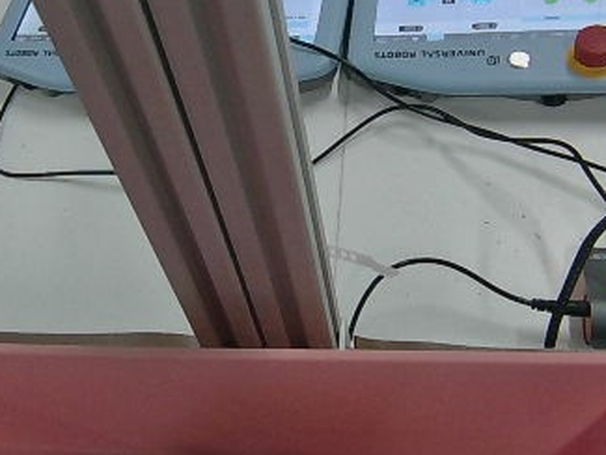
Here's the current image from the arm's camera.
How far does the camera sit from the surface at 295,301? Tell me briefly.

Looks like 0.355 m.

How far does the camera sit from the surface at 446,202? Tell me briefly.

Looks like 0.609 m.

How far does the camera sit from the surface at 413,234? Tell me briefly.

Looks like 0.598 m.

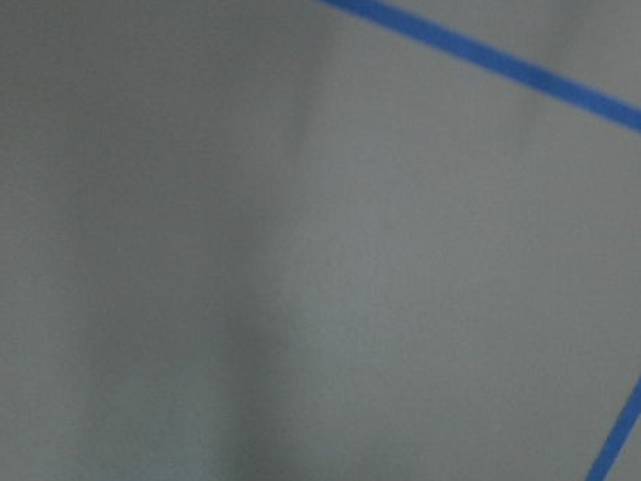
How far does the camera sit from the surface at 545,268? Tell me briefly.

Looks like 0.307 m.

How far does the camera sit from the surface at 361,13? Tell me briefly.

Looks like 0.275 m.

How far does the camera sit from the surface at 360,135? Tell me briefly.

Looks like 0.290 m.

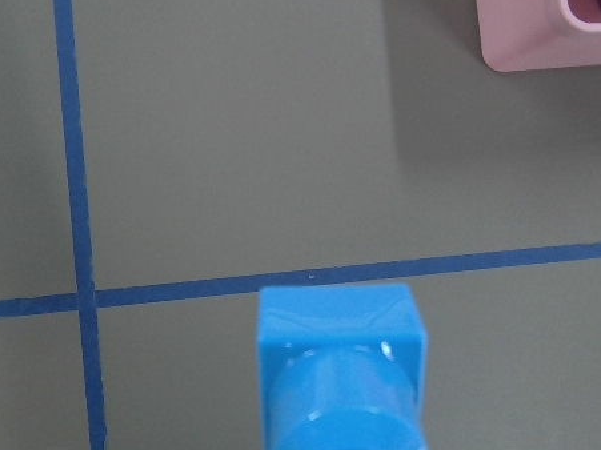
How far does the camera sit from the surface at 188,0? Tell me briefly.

Looks like 0.360 m.

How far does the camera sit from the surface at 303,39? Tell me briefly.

Looks like 0.368 m.

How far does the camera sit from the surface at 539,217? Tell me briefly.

Looks like 0.385 m.

